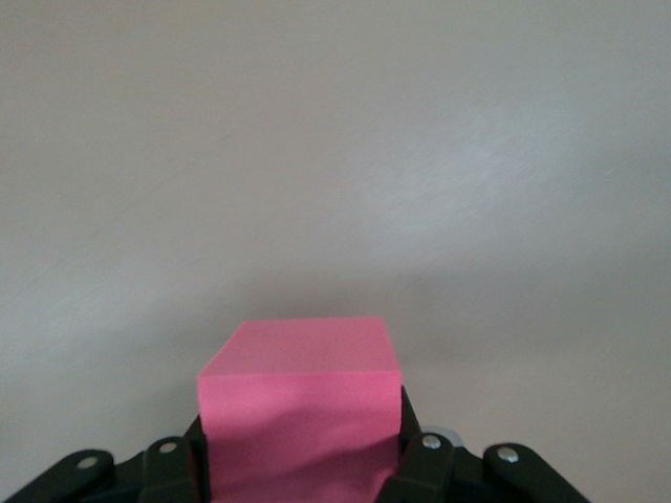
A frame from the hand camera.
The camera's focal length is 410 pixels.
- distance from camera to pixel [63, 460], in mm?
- Approximately 104 millimeters.
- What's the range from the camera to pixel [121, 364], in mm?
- Depth: 282 millimeters.
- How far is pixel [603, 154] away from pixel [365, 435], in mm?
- I'd say 237 millimeters.
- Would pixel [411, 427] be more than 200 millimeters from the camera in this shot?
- No.
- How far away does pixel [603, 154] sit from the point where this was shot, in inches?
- Approximately 10.0 inches.
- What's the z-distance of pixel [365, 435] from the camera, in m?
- About 0.125 meters from the camera.
